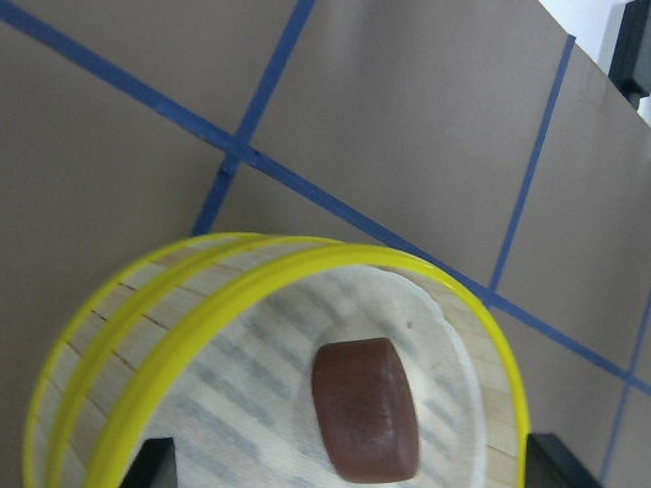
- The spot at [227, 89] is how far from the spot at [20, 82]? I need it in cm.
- Around 10.6 centimetres, point to point.
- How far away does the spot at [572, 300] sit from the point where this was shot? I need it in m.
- The camera is 0.520 metres from the spot at [572, 300].
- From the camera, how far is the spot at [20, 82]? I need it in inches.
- That's 10.3 inches.
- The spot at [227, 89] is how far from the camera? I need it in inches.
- It's about 12.6 inches away.
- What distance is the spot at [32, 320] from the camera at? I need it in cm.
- Somewhere near 27.1 centimetres.
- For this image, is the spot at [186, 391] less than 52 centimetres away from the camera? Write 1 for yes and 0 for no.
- 1
